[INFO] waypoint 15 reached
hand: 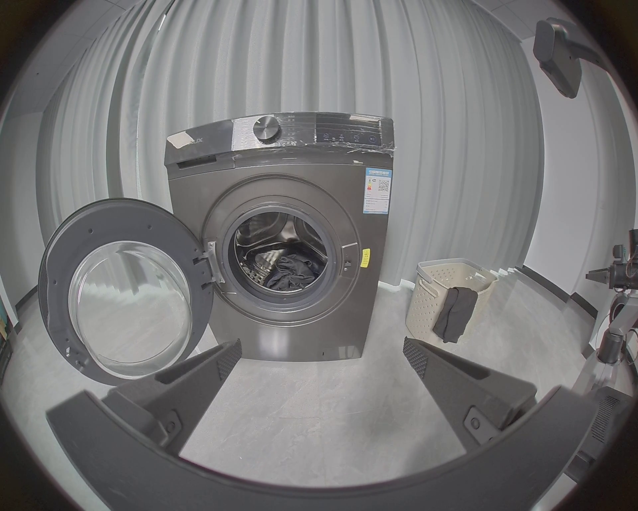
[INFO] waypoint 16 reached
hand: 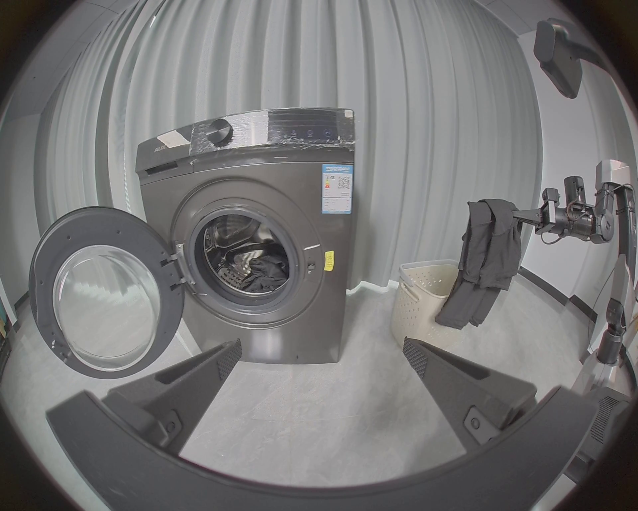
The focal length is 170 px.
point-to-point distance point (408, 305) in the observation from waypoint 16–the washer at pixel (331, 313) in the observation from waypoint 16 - 33.5 centimeters.
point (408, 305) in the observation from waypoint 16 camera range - 62.4 centimeters.
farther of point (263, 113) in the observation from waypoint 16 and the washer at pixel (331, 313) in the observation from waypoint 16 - The washer at pixel (331, 313) in the observation from waypoint 16.
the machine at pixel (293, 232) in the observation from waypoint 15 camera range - 71.8 centimeters.
